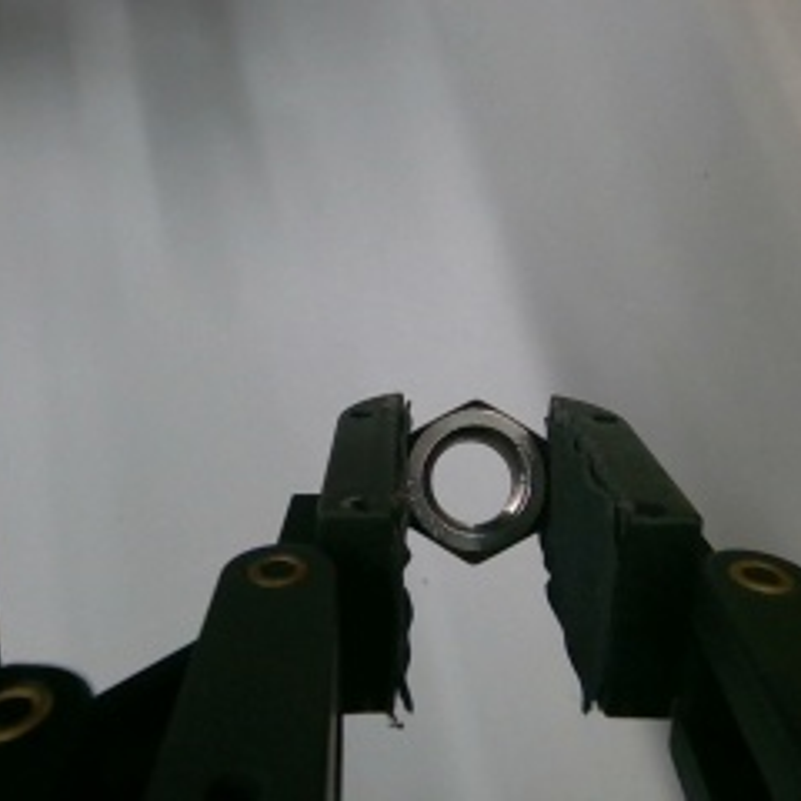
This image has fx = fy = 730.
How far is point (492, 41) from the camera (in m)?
0.259
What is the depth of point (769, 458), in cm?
20.1
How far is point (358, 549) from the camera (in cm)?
7.5
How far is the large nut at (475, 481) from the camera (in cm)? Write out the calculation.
True size ≈ 1.9 cm
Edge pixels: (415, 441), (535, 520)
Size in pixels = sqrt((535 - 415)^2 + (520 - 441)^2) = 144 px
Distance = focal length * true size / size in pixels = 730 * 1.9 / 144 = 9.6 cm
